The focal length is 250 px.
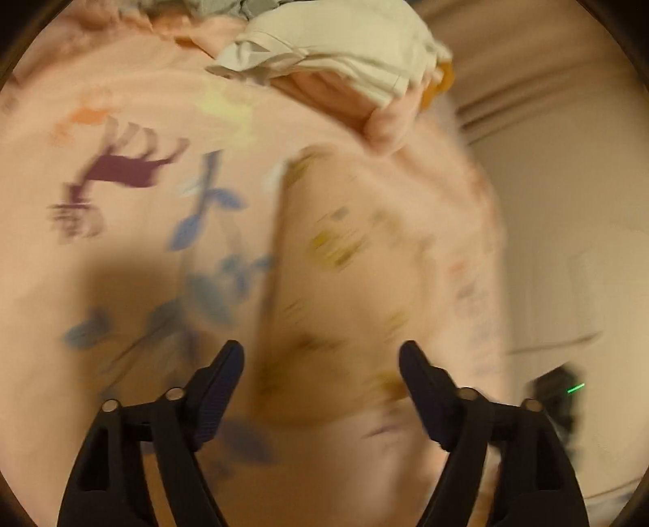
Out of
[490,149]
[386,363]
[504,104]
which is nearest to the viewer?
[386,363]

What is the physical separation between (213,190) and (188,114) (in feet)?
0.29

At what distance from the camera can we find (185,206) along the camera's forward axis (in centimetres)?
15.7

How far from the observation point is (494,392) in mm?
595

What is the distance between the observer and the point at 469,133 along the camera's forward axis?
1.12 meters

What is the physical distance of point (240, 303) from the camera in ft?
0.56

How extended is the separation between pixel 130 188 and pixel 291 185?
0.14 m

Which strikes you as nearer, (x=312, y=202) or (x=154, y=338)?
(x=154, y=338)

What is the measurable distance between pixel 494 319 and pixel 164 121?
88.5 cm

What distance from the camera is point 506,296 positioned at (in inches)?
38.04

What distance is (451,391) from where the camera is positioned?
0.07 meters

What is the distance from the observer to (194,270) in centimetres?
15.2

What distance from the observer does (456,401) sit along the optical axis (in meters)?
0.07

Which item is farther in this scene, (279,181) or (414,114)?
(414,114)

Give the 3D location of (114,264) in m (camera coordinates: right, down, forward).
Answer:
(-0.130, -0.008, 0.116)

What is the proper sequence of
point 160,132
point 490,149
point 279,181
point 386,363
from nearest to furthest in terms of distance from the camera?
point 160,132 → point 279,181 → point 386,363 → point 490,149

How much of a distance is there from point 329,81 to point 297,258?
22.7cm

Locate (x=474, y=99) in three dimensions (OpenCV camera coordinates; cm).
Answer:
(80.5, -94.6, 89.7)

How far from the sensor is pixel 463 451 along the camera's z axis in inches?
1.83

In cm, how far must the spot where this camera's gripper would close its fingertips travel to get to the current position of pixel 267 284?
7.7

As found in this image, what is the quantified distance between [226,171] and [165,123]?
0.250 feet

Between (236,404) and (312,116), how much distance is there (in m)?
0.31

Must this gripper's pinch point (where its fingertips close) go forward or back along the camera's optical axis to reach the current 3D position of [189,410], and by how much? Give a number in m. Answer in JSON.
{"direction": "back", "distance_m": 0.066}

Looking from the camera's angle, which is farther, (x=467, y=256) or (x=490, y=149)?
(x=490, y=149)

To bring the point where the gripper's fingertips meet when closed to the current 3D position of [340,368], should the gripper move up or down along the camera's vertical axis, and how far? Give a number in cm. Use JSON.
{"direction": "down", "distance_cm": 4.7}

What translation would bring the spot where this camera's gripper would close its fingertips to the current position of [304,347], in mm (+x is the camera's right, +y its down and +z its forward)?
(-15, 21, 64)

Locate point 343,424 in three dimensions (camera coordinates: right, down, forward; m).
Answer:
(0.018, 0.134, 0.200)
